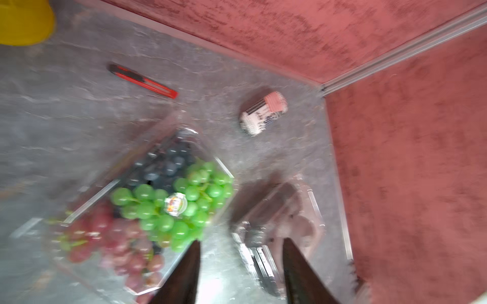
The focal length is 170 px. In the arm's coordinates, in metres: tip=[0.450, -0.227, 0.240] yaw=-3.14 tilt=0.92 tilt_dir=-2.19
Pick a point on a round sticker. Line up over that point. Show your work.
Round sticker: pixel (176, 203)
Spot straight below the gripper: (170, 218)
Offset right in the picture ≈ 0.002 m
Offset up in the picture ≈ 0.017 m
Picture right, in the arm's axes = (cos(yaw), sin(yaw)) = (cos(-3.14), sin(-3.14)) = (-1.000, -0.002)
Picture up, in the arm's axes = (-sin(yaw), cos(yaw)) = (0.002, -1.000)
Move = offset right · picture right + offset up · picture up = 0.002 · (-1.000, -0.002) + 0.017 · (0.002, -1.000) = (-0.002, -0.017) m
New position = tip + move = (0.450, -0.227) + (-0.002, -0.017) = (0.448, -0.244) m
Length of the move = √((-0.002)² + (-0.017)²) = 0.017 m
Lined up already (within 0.02 m)? 0.017 < 0.02, so yes
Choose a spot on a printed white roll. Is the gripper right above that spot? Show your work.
Printed white roll: pixel (263, 113)
Spot straight below the gripper: (170, 218)
Offset right in the picture ≈ 0.198 m
Offset up in the picture ≈ 0.198 m
Picture right, in the arm's axes = (cos(yaw), sin(yaw)) = (cos(-3.14), sin(-3.14)) = (-1.000, -0.002)
Picture up, in the arm's axes = (-sin(yaw), cos(yaw)) = (0.002, -1.000)
Move = offset right · picture right + offset up · picture up = 0.198 · (-1.000, -0.002) + 0.198 · (0.002, -1.000) = (-0.198, -0.198) m
New position = tip + move = (0.450, -0.227) + (-0.198, -0.198) = (0.252, -0.425) m
Length of the move = √((-0.198)² + (-0.198)²) = 0.280 m
Lined up (within 0.02 m)? 0.280 ≥ 0.02, so no
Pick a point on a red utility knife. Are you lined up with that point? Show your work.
Red utility knife: pixel (142, 81)
Spot straight below the gripper: (170, 218)
Offset right in the picture ≈ -0.043 m
Offset up in the picture ≈ 0.195 m
Picture right, in the arm's axes = (cos(yaw), sin(yaw)) = (cos(-3.14), sin(-3.14)) = (-1.000, -0.002)
Picture up, in the arm's axes = (-sin(yaw), cos(yaw)) = (0.002, -1.000)
Move = offset right · picture right + offset up · picture up = -0.043 · (-1.000, -0.002) + 0.195 · (0.002, -1.000) = (0.043, -0.195) m
New position = tip + move = (0.450, -0.227) + (0.043, -0.195) = (0.493, -0.422) m
Length of the move = √(0.043² + (-0.195)²) = 0.200 m
Lined up (within 0.02 m)? 0.200 ≥ 0.02, so no
